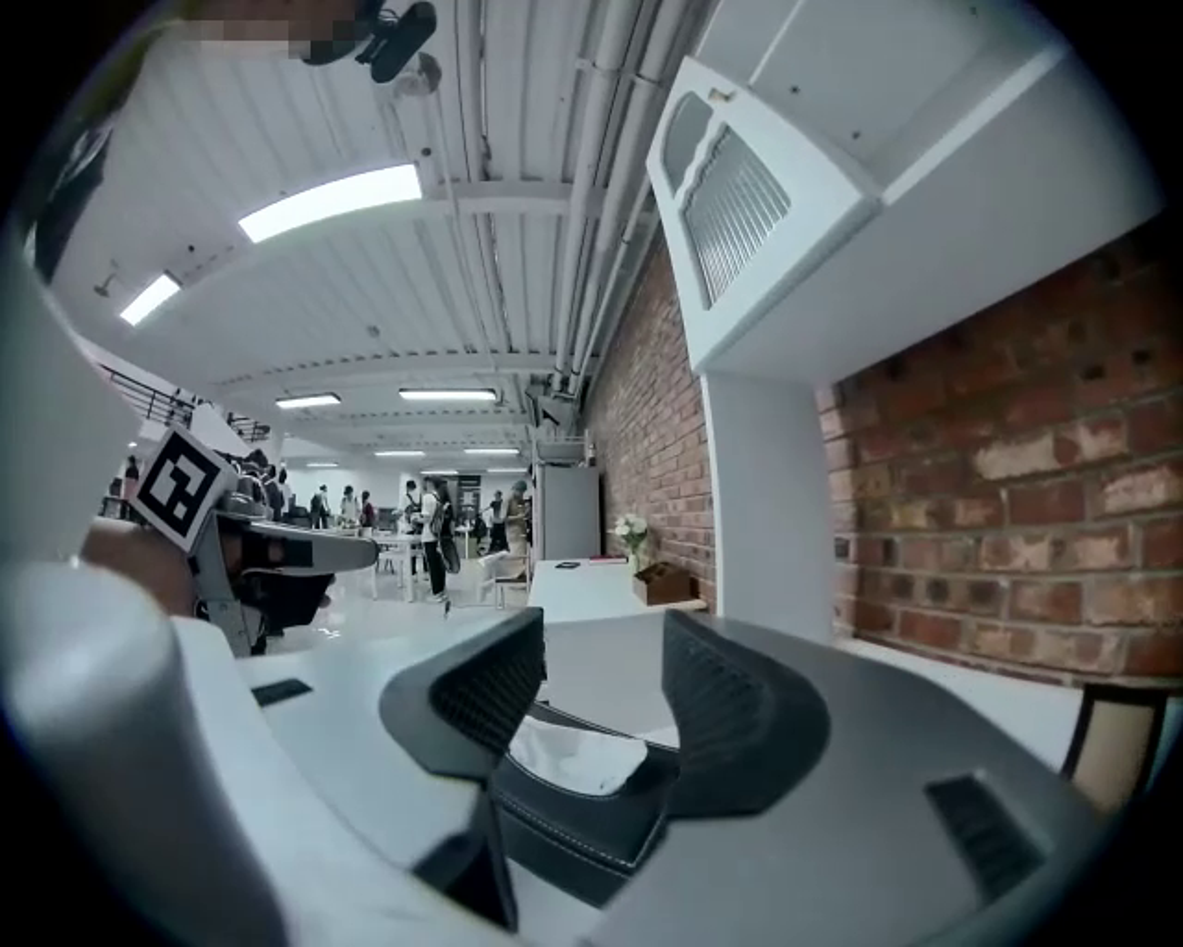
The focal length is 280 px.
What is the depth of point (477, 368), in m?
2.807
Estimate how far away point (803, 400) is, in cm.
40.0
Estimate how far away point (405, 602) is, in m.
2.658
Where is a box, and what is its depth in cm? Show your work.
Location: (662, 583)
Opposite edges: (634, 583), (690, 583)
Span in the image = 690 - 634 = 56 px
True span ≈ 19.3 cm
Distance = focal length × true span / span in the image = 280 × 19.3 / 56 = 96.5 cm
